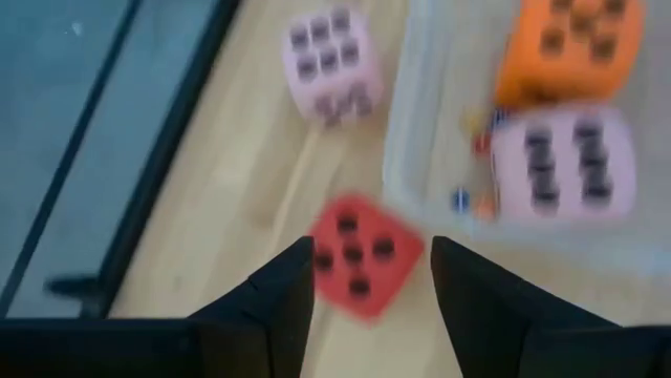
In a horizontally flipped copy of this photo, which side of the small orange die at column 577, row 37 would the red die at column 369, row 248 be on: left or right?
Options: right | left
right
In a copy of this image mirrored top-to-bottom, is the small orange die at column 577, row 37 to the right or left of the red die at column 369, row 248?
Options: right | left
right
